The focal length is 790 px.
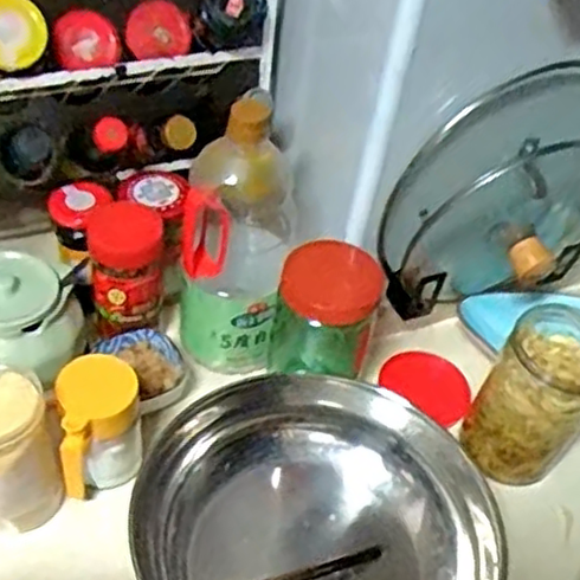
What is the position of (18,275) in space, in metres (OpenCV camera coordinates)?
(-0.259, -0.014, 0.745)

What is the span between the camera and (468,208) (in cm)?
79.0

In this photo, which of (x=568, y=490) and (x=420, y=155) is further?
(x=568, y=490)

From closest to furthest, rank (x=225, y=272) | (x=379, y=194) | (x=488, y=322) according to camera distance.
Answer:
(x=379, y=194)
(x=225, y=272)
(x=488, y=322)

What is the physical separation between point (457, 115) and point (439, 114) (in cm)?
1.7

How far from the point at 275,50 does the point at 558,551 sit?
608 mm

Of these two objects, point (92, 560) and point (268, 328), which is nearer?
point (92, 560)

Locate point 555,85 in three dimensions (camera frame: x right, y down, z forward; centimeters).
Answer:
(23.4, -17.8, 72.9)

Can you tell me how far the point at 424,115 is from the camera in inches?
27.73

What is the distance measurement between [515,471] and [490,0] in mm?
423

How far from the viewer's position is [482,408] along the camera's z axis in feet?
2.529

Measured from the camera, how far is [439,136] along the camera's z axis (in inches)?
28.43

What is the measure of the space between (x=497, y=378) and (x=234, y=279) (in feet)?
0.936

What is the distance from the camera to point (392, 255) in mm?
799

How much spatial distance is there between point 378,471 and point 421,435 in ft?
0.293

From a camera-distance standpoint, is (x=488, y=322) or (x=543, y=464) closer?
(x=543, y=464)

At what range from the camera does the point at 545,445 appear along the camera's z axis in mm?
737

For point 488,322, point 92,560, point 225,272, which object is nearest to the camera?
point 92,560

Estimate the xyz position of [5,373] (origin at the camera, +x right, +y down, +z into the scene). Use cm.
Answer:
(-23.9, 7.0, 64.8)

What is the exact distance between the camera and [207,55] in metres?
0.789

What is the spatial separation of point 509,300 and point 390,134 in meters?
0.289

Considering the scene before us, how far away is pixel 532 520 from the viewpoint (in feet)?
2.728

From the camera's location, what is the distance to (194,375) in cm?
81.8
